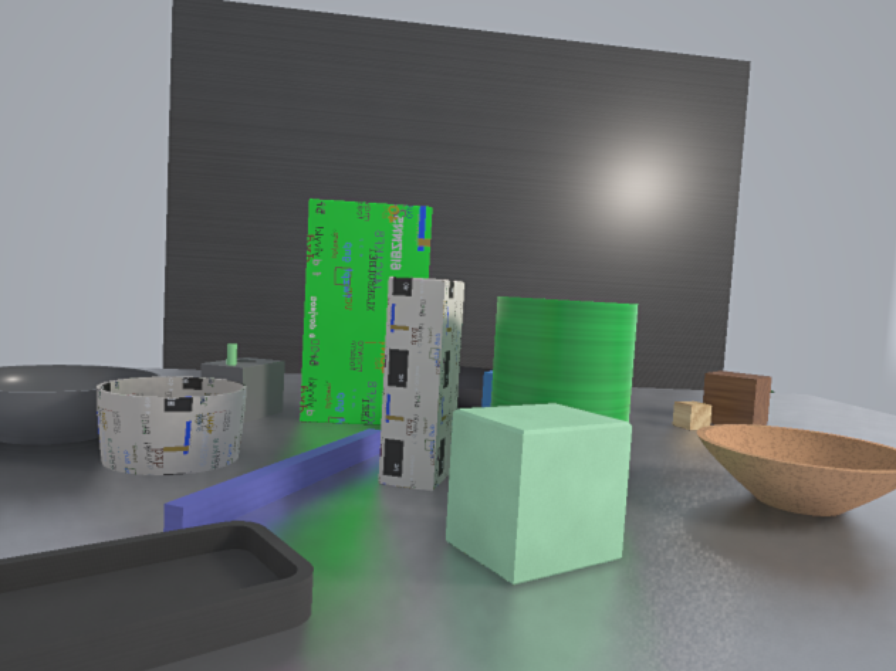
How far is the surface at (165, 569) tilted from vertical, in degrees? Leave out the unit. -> 89
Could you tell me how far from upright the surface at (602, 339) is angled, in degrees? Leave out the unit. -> 0
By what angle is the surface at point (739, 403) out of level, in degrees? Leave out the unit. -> 90
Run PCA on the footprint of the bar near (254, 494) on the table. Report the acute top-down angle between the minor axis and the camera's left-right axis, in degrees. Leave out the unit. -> 21
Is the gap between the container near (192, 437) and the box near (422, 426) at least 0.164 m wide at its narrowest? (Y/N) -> N
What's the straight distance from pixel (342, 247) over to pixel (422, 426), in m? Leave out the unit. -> 0.213
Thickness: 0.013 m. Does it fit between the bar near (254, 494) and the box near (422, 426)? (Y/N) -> Y
